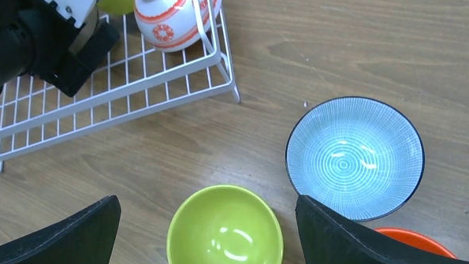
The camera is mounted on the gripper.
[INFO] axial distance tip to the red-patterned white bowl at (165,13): 25.7 cm
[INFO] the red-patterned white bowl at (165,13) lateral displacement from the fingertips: left by 5.0 cm
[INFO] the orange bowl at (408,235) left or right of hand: right
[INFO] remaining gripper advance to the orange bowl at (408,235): 2.9 cm
